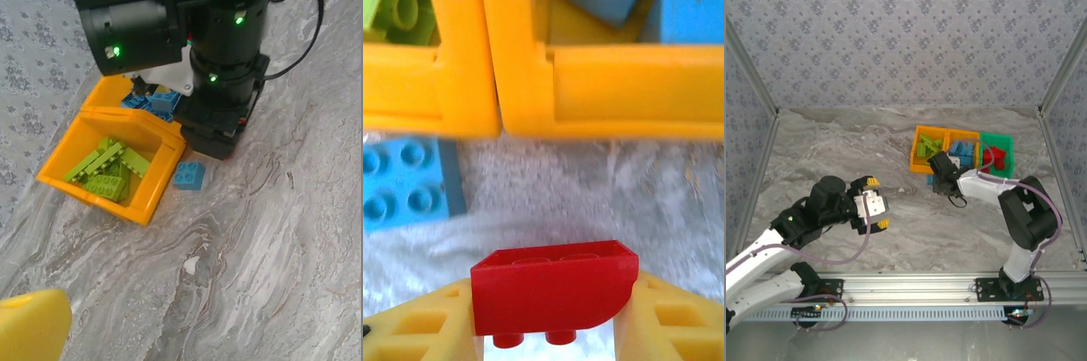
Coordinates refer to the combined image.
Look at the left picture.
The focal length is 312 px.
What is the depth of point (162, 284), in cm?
36.1
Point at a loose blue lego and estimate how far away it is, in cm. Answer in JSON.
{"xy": [190, 175], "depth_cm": 38.8}
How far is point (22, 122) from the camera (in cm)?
59.9
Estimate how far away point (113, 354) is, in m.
0.35
